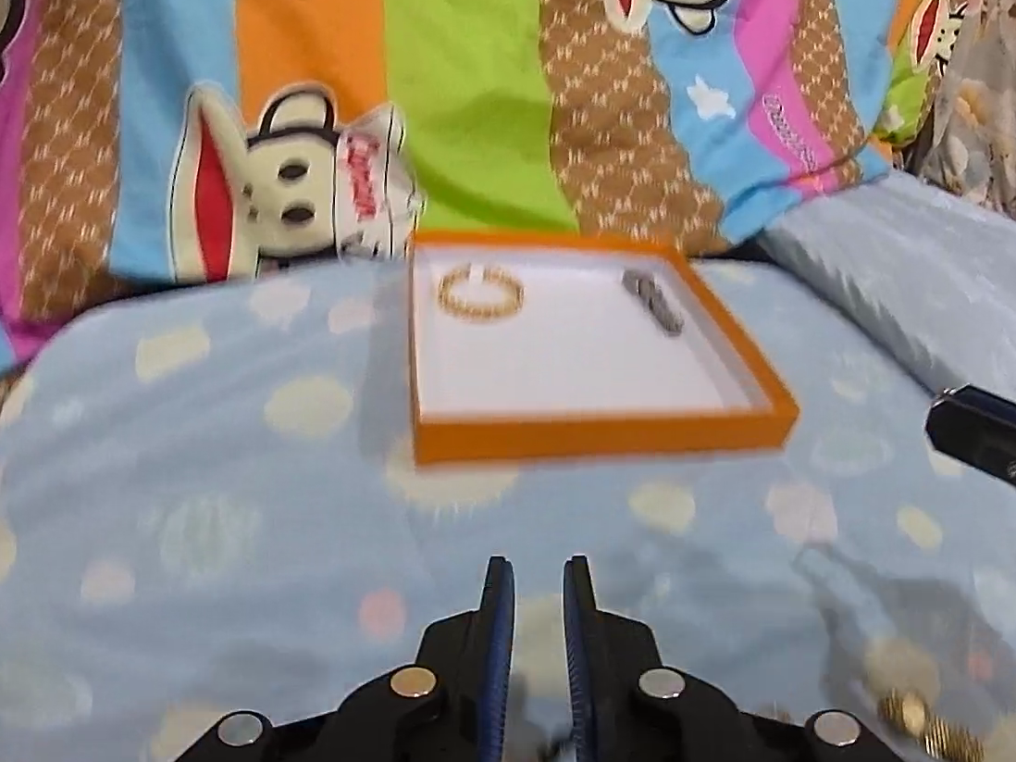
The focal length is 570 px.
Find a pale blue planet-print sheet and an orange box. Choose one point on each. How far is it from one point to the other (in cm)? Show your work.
Pale blue planet-print sheet: at (200, 523), depth ≈ 22.1 cm
Orange box: at (580, 372), depth ≈ 34.0 cm
Gap across the image ≈ 19.3 cm
Depth gap = 34.0 − 22.1 = 11.9 cm
Straight-line distance = √(gap across the image² + depth gap²) = √(19.3² + 11.9²) = 22.7 cm
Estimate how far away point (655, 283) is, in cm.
43.5
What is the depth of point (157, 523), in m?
0.216
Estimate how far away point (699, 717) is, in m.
0.067
